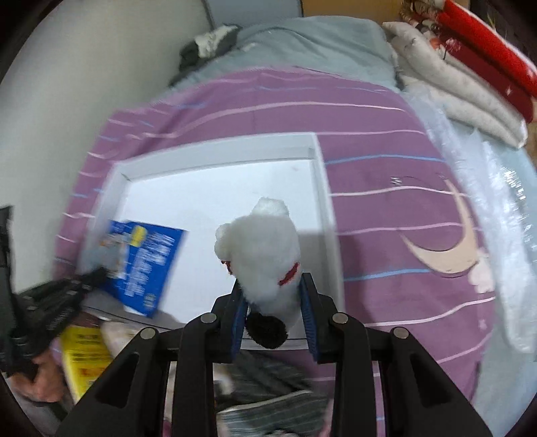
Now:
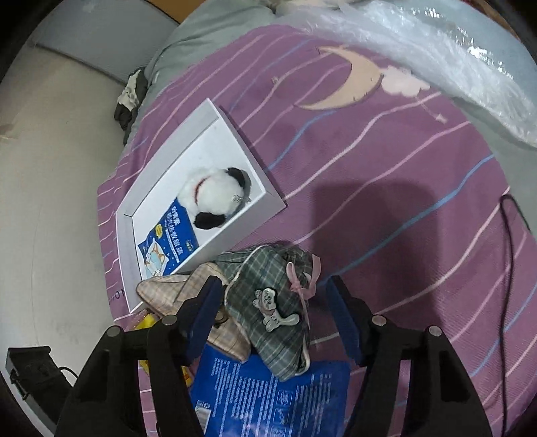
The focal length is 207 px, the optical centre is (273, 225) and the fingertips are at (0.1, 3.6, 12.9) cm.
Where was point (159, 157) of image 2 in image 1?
[205, 149]
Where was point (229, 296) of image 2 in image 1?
[243, 415]
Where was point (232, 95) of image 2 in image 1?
[335, 146]
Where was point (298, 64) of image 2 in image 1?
[422, 182]
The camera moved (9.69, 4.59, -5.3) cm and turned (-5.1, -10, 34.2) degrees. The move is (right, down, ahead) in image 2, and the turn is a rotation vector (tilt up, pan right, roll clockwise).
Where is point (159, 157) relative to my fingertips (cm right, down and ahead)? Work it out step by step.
Match in image 1: (205, 149)
Lens distortion: too large to triangulate
Depth by eye: about 27.2 cm
Right of the camera: about -17.6 cm
Down from the camera: about -10.5 cm
Offset = (right, down, depth) - fingertips = (-17.6, -10.5, 27.2) - (0.1, 3.6, 12.9) = (-17.7, -14.1, 14.3) cm
Would the fingertips close on that exact spot? no
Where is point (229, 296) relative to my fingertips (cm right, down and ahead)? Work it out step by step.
Match in image 1: (243, 415)
Lens distortion: too large to triangulate
Depth by eye: about 15.0 cm
Right of the camera: about -3.4 cm
Down from the camera: about 5.5 cm
Offset = (right, down, depth) - fingertips = (-3.4, 5.5, 15.0) - (0.1, 3.6, 12.9) = (-3.5, 1.9, 2.1) cm
Would the fingertips close on that exact spot? no
